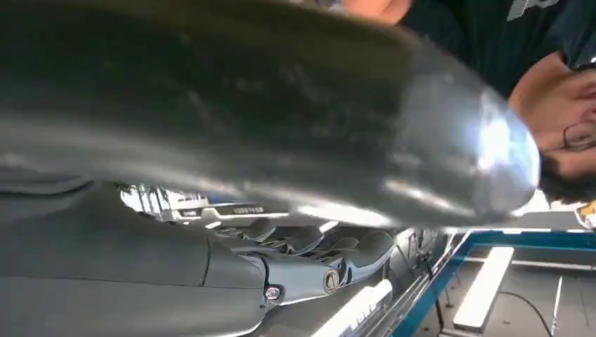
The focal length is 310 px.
pixel (572, 312) distance to camera: 3.2 m
pixel (519, 320) depth (from camera): 3.3 m
measured depth of pixel (569, 36): 0.6 m
pixel (537, 62) depth value: 0.6 m
pixel (509, 310) observed depth: 3.5 m
